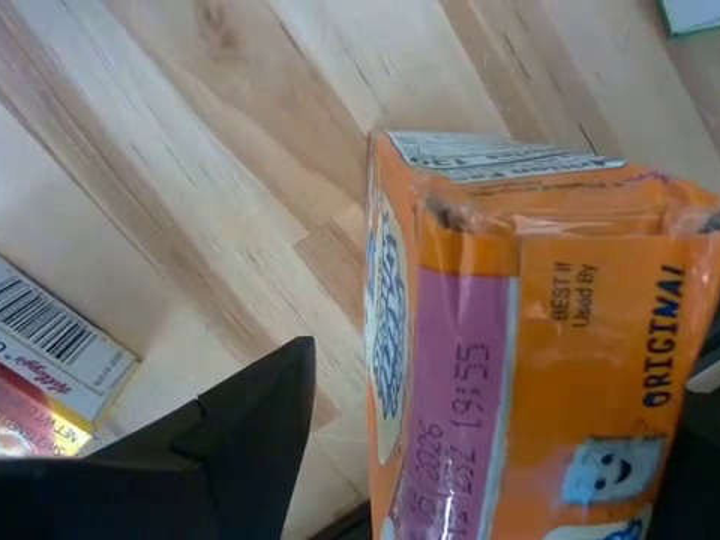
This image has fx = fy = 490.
Need the left-right offset of the orange packet at (540, 330) wrt the fingertips. A rough figure will do. Use a full sentence.
Answer:
The sideways correction needed to align the end effector with the orange packet at (540, 330) is 7 millimetres to the right.
How far does the camera sit from the orange packet at (540, 330)? A rough figure will do. Use a full sentence.
Answer:
The estimated depth of the orange packet at (540, 330) from the camera is 56 millimetres.
